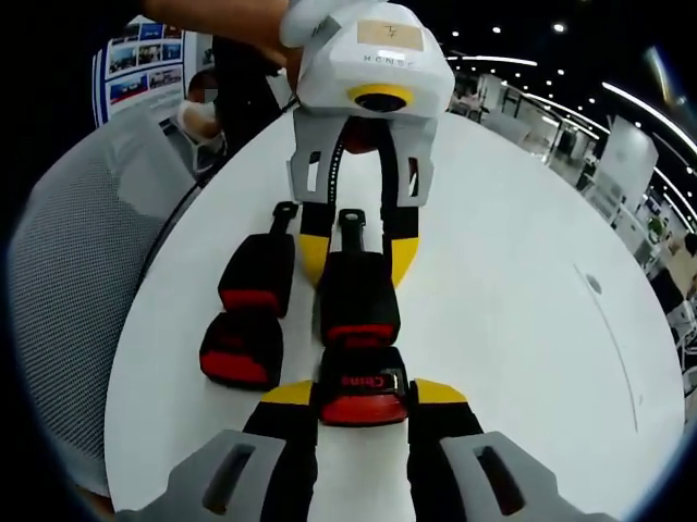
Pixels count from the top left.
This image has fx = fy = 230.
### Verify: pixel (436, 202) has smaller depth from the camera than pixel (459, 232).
no

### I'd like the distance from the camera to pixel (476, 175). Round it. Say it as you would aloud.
forty centimetres

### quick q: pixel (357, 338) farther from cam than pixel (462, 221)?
no

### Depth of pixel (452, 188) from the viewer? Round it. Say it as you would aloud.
thirty-four centimetres

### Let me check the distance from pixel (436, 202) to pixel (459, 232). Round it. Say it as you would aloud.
six centimetres

